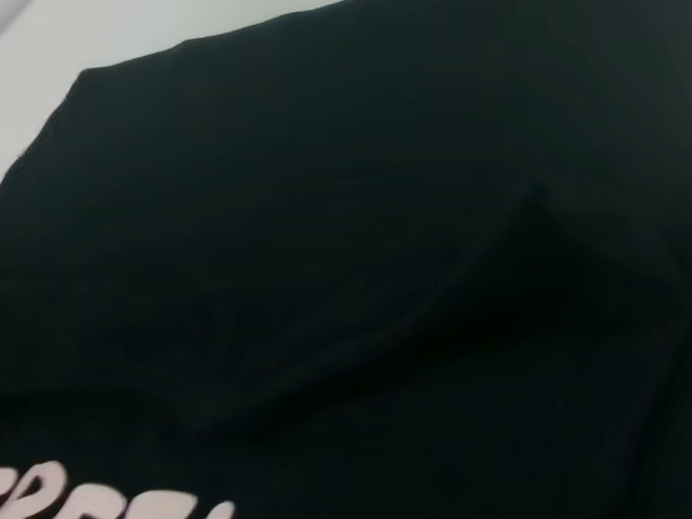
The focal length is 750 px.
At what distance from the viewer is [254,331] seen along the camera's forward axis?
1.195 feet

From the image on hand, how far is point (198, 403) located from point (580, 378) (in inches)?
6.71

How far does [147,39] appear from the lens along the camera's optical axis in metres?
0.70

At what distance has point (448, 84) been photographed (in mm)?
431

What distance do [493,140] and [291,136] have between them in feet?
0.46

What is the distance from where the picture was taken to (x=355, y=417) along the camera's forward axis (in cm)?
30.5

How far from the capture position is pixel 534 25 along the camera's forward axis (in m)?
0.43

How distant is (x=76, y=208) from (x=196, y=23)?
0.761 feet

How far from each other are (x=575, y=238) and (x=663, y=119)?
7.6cm

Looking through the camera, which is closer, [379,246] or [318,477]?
[318,477]

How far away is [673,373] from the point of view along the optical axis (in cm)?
25.8

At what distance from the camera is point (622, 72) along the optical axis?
37.2cm

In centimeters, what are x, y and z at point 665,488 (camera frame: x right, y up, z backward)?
(9.9, -7.1, -23.6)

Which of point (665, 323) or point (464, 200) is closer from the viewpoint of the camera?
point (665, 323)

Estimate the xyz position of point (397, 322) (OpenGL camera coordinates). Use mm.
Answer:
(22, -27, -325)

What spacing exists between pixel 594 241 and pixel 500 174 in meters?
0.07

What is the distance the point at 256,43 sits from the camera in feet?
1.91

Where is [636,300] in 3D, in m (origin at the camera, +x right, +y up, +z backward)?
(0.109, -0.015, -0.284)

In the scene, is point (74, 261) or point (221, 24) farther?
point (221, 24)

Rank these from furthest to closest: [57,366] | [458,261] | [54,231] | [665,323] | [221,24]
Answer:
[221,24]
[54,231]
[57,366]
[458,261]
[665,323]

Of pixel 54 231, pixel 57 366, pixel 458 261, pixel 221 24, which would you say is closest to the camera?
pixel 458 261

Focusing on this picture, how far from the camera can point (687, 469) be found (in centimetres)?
23.7

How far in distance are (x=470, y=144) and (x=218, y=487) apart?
206 mm
